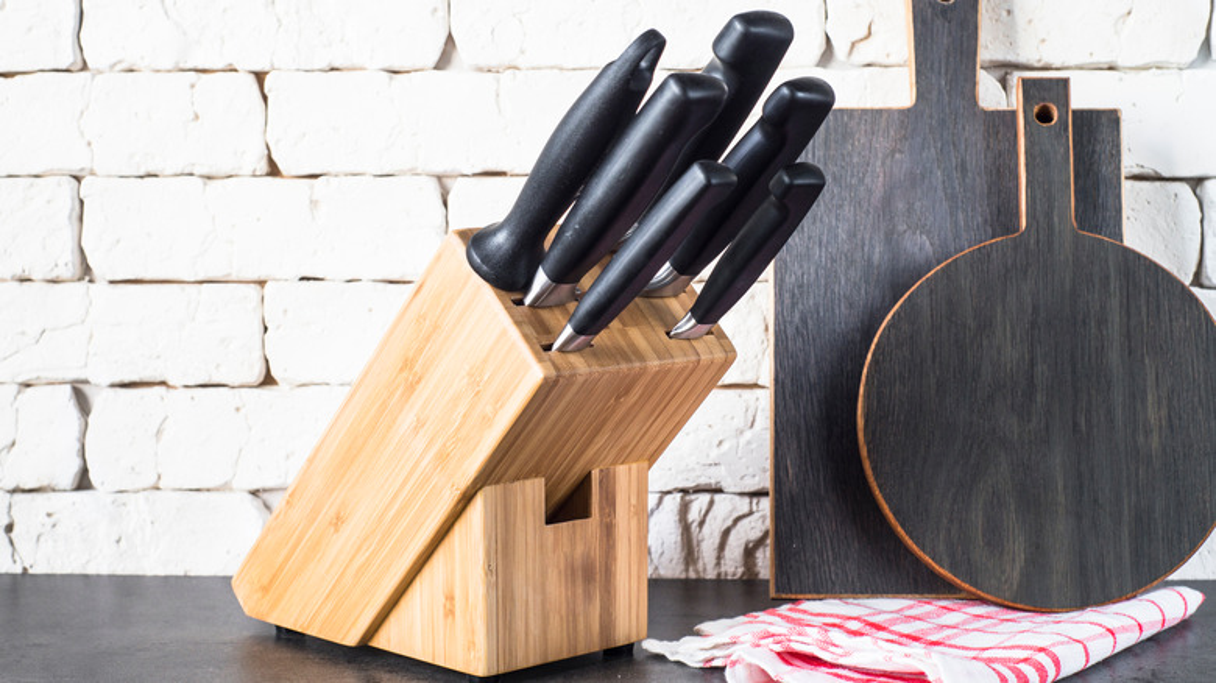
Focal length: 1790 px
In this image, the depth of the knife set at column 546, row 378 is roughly 87.4 centimetres.
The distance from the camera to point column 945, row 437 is 109.0 centimetres.
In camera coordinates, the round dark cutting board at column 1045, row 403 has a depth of 109.7 centimetres.
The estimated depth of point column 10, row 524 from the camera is 125.6 centimetres.
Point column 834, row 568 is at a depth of 113.4 centimetres.
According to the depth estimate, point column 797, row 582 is 113.1 centimetres from the camera.
